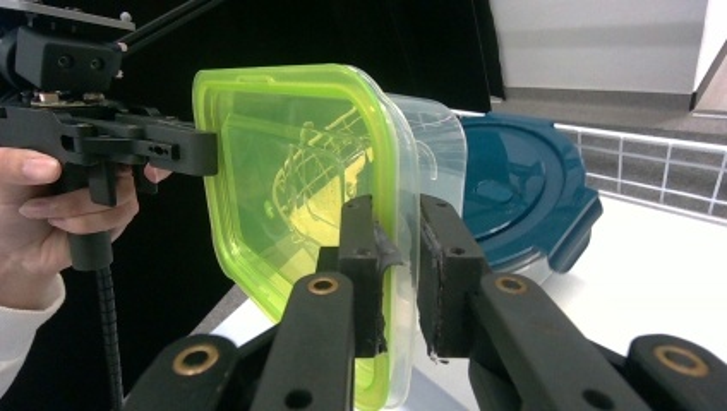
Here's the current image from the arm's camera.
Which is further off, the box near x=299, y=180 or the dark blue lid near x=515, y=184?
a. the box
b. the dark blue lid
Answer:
b. the dark blue lid
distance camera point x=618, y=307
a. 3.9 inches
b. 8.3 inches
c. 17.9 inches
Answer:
b. 8.3 inches
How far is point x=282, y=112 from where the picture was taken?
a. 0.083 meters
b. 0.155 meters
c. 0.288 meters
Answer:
b. 0.155 meters
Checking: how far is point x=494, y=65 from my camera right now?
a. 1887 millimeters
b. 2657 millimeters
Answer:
a. 1887 millimeters
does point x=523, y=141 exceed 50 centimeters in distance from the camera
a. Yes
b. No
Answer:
b. No
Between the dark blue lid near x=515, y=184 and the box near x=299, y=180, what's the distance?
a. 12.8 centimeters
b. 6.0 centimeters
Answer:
a. 12.8 centimeters
